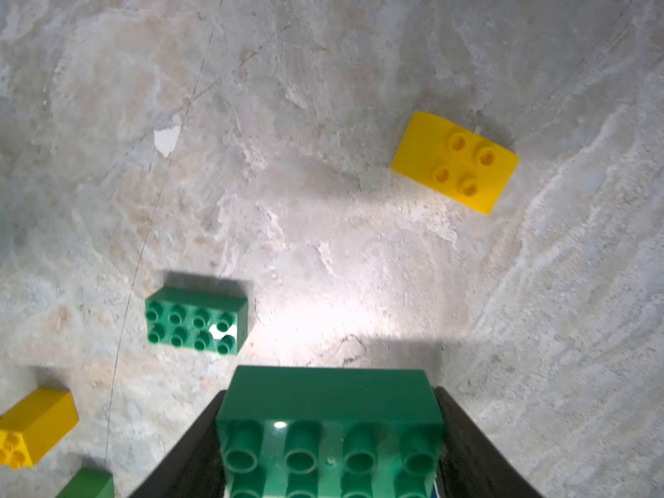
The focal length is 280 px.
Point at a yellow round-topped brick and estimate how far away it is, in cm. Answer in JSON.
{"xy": [455, 162], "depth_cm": 14.6}
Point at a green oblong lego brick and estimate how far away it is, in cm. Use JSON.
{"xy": [330, 431], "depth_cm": 7.7}
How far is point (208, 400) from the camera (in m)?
0.231
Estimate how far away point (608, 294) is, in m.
0.179
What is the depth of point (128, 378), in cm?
23.2
